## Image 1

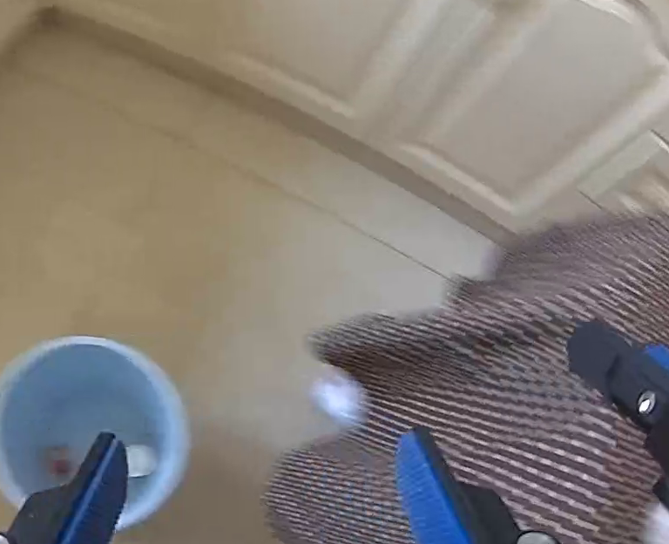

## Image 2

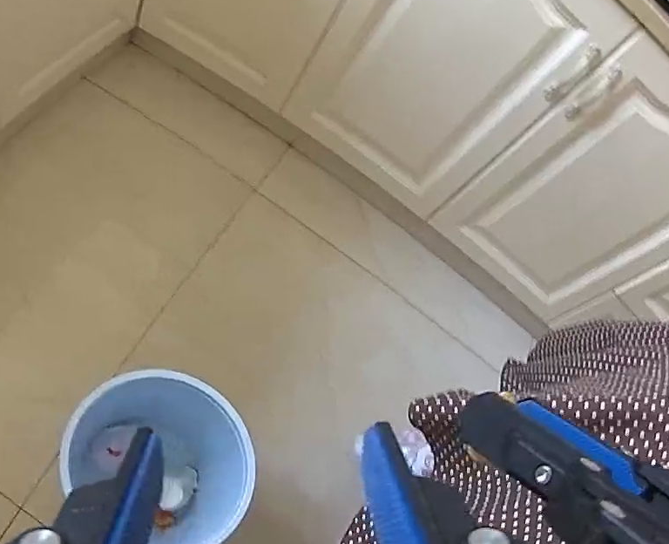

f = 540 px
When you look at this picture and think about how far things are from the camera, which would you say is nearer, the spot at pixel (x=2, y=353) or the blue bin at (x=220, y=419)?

the blue bin at (x=220, y=419)

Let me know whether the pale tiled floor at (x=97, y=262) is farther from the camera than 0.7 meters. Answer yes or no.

yes

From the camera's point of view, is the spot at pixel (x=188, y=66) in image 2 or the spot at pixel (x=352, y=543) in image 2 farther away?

the spot at pixel (x=188, y=66) in image 2

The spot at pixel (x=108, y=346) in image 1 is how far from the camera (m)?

0.618 meters

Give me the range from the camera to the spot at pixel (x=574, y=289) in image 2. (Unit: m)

1.160 meters

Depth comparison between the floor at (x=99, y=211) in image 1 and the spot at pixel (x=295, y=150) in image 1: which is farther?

the spot at pixel (x=295, y=150) in image 1

